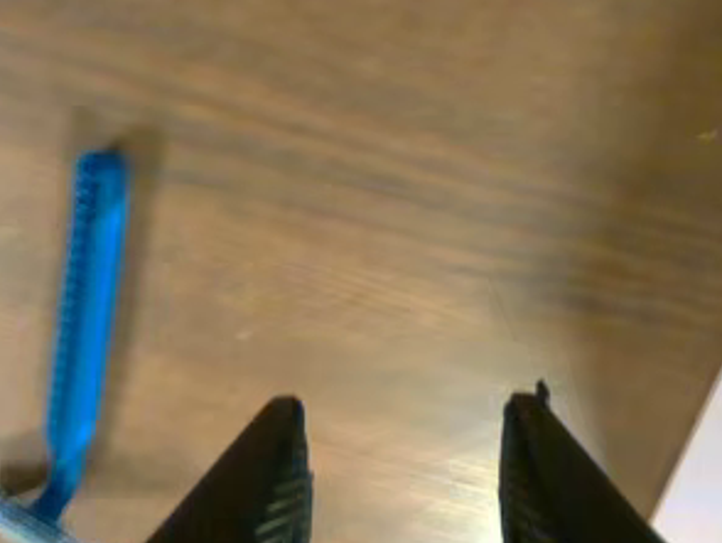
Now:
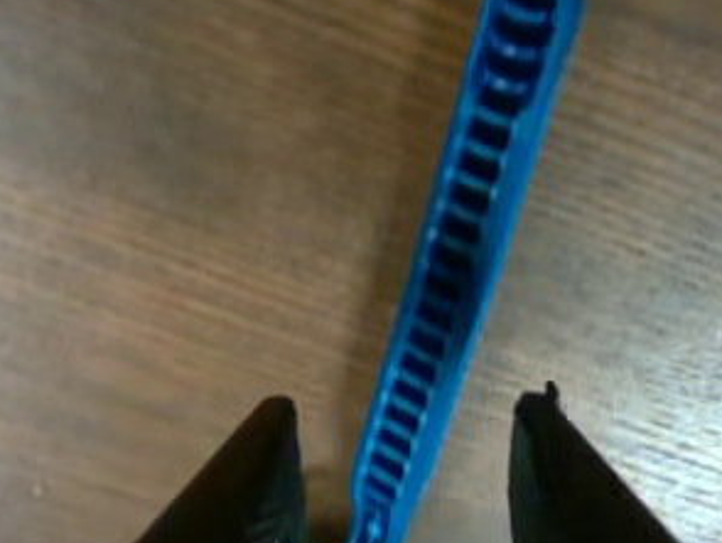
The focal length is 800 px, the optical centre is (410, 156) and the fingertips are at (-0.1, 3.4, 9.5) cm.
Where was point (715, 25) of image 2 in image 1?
[205, 176]
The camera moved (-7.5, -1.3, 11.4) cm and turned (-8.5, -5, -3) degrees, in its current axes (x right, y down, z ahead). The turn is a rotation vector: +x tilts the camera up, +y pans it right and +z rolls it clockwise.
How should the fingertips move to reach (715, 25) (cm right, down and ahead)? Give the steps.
Match in image 1: (205, 176)
Lens distortion: small
With the camera's turn undone = (205, 176) rotated by (8.5, 5, 3) degrees = (279, 49)
Parallax in x = 279 - 715 = -436 px
Pixels from centre = 279 - 410 = -131 px
Depth = (focal length * move right - pixels from centre * move ahead) / parallax = (800 * (-7.5) - (-131) * 11.4) / (-436) = (-6000 - (-1493.4)) / (-436) = -4506.6 / (-436) = 10.3 cm
Right of the camera = (x - centre x) * depth / focal length = (715 - 410) * 10.3 / 800 = 3.9 cm
Down from the camera = (y - centre y) * depth / focal length = (25 - 156) * 10.3 / 800 = -1.7 cm
Offset = (right, down, depth) - fingertips = (3.9, -1.7, 10.3) - (-0.1, 3.4, 9.5) = (4.0, -5.1, 0.8) cm
Between the fingers? no
